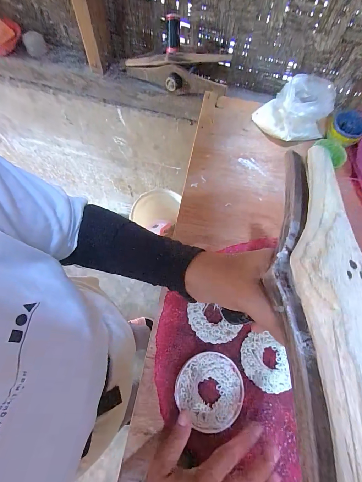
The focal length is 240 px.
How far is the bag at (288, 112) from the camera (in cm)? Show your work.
Edges: (252, 113), (331, 113)
Actual span ≈ 15.3 cm
Apparent span = 331 − 252 = 79 px
Depth = focal length × actual span / apparent span = 240 × 15.3 / 79 = 46.5 cm
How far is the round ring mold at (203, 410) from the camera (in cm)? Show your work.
Edges: (209, 351), (209, 434)
Actual span ≈ 10.6 cm
Apparent span = 434 − 351 = 83 px
Depth = focal length × actual span / apparent span = 240 × 10.6 / 83 = 30.7 cm
